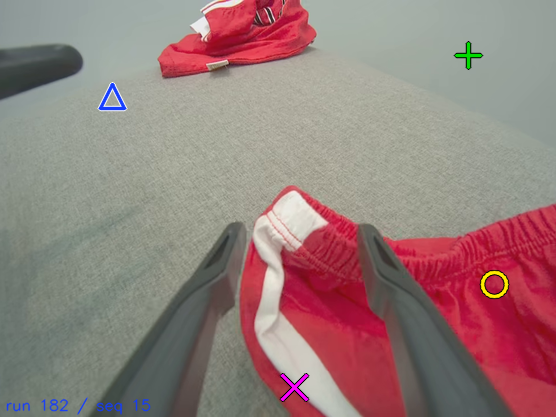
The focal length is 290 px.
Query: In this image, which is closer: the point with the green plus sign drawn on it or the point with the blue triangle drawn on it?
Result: point with the blue triangle drawn on it
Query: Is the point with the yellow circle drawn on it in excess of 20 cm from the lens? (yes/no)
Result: No.
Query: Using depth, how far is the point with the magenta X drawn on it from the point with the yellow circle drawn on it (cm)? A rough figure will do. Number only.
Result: 10
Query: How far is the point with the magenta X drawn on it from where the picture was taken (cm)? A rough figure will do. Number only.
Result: 11
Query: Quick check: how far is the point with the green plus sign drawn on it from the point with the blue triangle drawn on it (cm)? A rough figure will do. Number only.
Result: 60
